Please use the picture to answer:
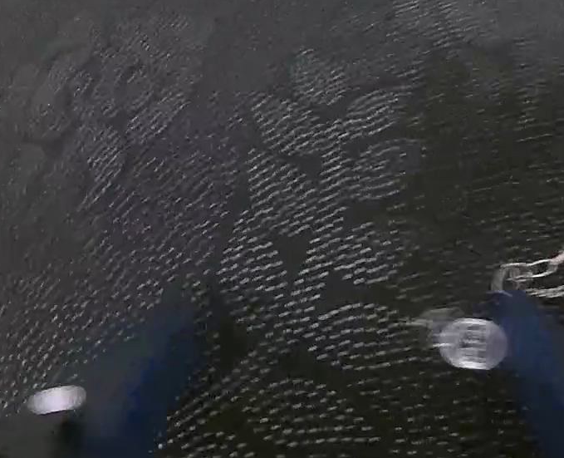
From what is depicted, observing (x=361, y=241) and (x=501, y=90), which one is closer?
(x=361, y=241)

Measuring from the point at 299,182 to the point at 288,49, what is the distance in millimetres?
59

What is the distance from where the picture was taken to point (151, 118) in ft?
0.544

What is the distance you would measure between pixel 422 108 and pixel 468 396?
0.296 feet

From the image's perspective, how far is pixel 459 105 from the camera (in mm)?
153

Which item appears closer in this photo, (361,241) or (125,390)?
(125,390)

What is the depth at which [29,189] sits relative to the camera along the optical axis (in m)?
0.157

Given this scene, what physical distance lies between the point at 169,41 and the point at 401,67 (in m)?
0.090

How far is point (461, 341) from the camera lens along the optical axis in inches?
4.55

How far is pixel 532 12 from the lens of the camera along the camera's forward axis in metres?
0.174

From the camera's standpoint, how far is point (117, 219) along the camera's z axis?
14.6cm

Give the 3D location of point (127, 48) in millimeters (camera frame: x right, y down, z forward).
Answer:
(-63, -70, 188)

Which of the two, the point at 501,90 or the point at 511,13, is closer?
the point at 501,90

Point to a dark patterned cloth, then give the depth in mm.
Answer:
[257,125], 158 mm

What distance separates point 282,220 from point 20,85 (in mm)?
132

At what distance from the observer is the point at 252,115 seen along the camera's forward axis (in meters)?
0.160

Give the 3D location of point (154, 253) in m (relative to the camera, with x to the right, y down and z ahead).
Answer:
(-0.035, 0.007, 0.139)

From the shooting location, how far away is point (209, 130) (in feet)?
0.524
